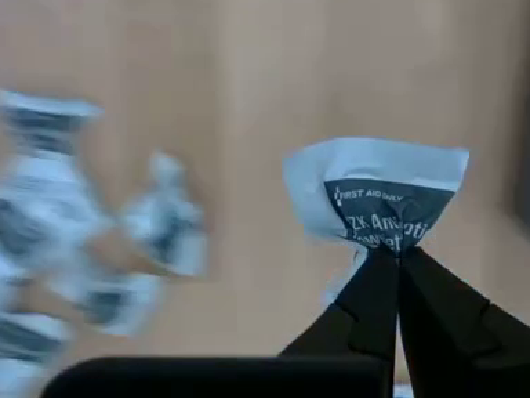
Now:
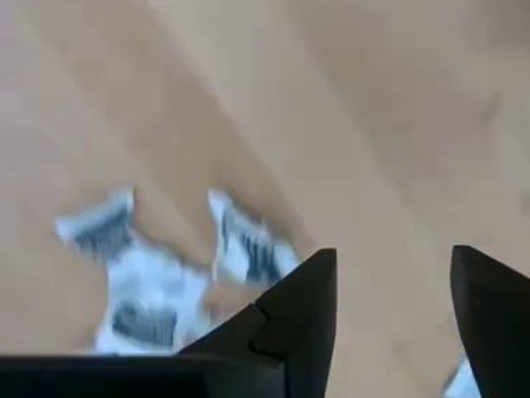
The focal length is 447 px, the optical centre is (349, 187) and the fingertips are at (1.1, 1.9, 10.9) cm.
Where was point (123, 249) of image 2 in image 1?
[45, 151]
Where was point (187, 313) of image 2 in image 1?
[65, 243]
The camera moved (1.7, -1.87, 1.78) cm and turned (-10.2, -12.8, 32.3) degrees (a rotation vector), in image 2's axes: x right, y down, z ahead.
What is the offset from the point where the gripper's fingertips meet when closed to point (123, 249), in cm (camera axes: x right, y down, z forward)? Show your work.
Match in image 1: (45, 151)
Lens distortion: small
Corrected for the turn = (45, 151) rotated by (10.2, 12.8, -32.3) degrees = (173, 207)
Parallax in x = 173 − 123 = 50 px
Pixels from centre = 173 − 349 = -176 px
Depth = (focal length × move right − pixels from centre × move ahead) ÷ parallax = (447 × 1.7 − (-176) × 1.78) ÷ 50 = (759.9 − (-313.28)) ÷ 50 = 1073.18 ÷ 50 = 21.5 cm
Right of the camera = (x − centre x) × depth ÷ focal length = (123 − 349) × 21.5 ÷ 447 = -10.9 cm
Down from the camera = (y − centre y) × depth ÷ focal length = (249 − 187) × 21.5 ÷ 447 = 3.0 cm
From the fingertips = (right, down, depth) − fingertips = (-10.9, 3.0, 21.5) − (1.1, 1.9, 10.9) = (-12.0, 1.1, 10.6) cm
If I closed now, would that point be between the fingertips? no
